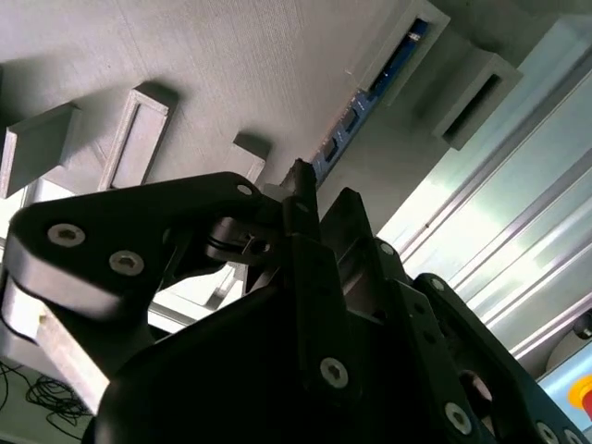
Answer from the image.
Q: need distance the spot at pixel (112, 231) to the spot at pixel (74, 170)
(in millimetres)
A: It's about 135 mm.
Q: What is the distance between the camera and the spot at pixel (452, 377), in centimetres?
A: The depth is 7.5 cm.
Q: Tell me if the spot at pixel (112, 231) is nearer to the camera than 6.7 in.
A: yes
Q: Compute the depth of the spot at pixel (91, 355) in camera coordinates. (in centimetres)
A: 6.2 cm or so.
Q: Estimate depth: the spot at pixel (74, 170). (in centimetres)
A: Approximately 18.4 cm.
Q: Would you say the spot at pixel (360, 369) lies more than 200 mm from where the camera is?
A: no
